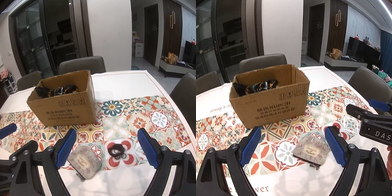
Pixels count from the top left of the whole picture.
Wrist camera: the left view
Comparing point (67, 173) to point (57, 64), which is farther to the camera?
point (57, 64)

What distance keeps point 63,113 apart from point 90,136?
0.122m

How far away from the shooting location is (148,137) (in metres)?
0.084

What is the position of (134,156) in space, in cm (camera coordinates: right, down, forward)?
(10.7, 17.7, 22.3)

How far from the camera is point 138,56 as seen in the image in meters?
3.104

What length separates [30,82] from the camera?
0.705 metres

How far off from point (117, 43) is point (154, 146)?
1.406 meters

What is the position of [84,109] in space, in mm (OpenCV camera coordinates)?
(-42, 35, 282)

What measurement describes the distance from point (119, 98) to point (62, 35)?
149.51 inches

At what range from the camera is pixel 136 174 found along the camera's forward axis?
0.591ft

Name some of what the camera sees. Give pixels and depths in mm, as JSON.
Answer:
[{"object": "cardboard box", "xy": [66, 114], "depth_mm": 297}, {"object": "patterned tablecloth", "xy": [158, 117], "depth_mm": 311}]

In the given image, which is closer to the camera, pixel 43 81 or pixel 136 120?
pixel 136 120

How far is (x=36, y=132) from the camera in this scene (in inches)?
13.19

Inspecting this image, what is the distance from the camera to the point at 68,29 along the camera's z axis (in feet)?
8.715

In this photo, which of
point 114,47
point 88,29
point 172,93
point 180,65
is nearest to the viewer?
point 172,93

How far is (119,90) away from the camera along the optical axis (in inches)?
18.72

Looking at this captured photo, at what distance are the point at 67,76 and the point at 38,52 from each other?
1.566 m

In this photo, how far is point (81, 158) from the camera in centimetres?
23.3
